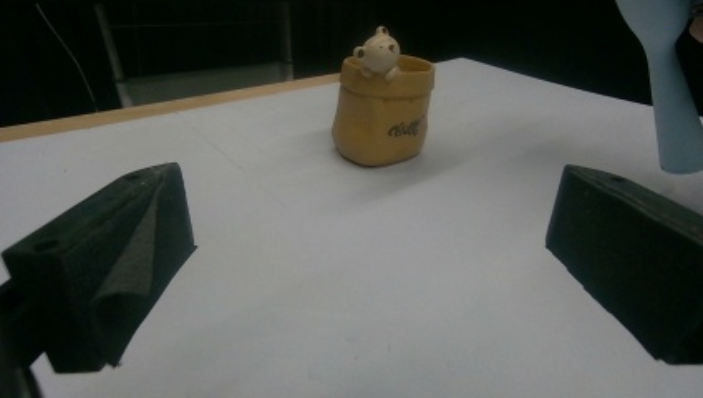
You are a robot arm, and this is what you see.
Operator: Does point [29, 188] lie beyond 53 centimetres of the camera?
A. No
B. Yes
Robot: A. No
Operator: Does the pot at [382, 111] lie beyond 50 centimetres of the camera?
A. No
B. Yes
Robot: A. No
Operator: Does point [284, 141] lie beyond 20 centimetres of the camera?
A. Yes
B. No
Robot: A. Yes
